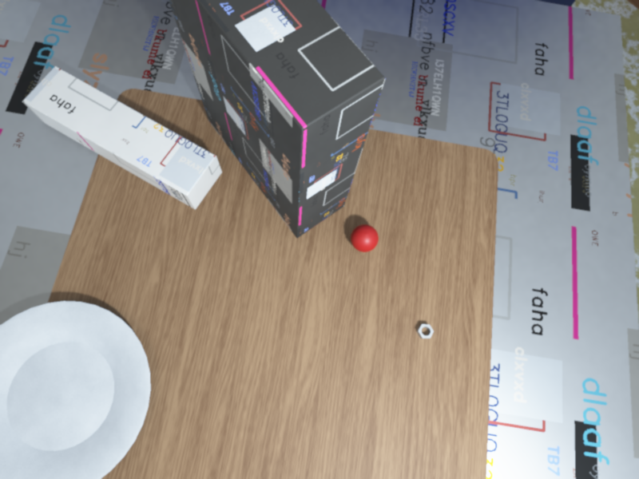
How far is the surface at x=65, y=437 to the plate @ x=69, y=392 (millimetres)?
Answer: Just about 37 mm.
Estimate, in the real 3D scene, the distance from the box @ x=125, y=136 to the ball @ x=364, y=238. In millimetres, please.
Answer: Estimated: 248 mm.
Judging from the image, how far is the surface at x=219, y=20 from the surface at x=263, y=180 (millimetres)?
Answer: That's roughly 171 mm.
Can you tell how far the plate @ x=69, y=392 is from the camera (millimetres)?
Answer: Somewhere near 380 mm.
Which is closer: the surface at x=284, y=34, the box @ x=125, y=136?
Answer: Going with the surface at x=284, y=34.
What's the length of the vector from the surface at x=230, y=302 to the surface at x=85, y=420 (millimetres)?
Answer: Somewhere around 156 mm.
